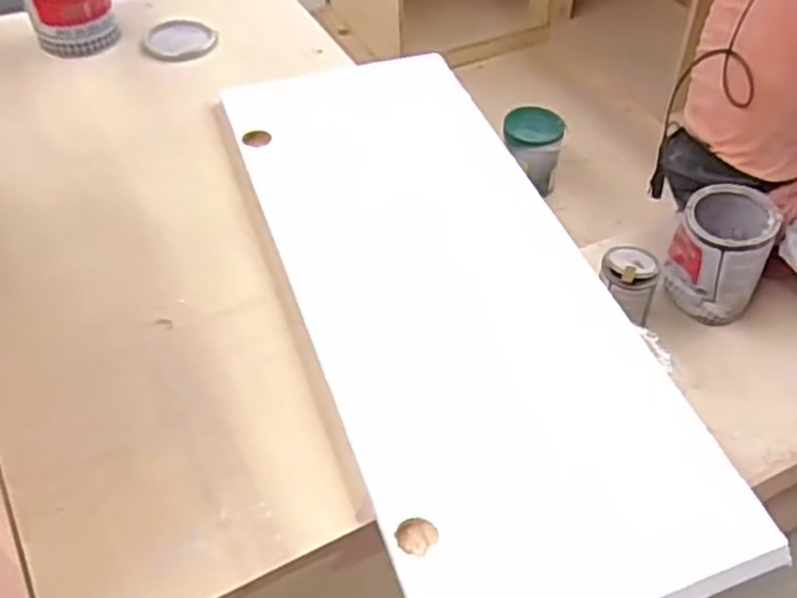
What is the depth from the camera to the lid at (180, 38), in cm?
103.0
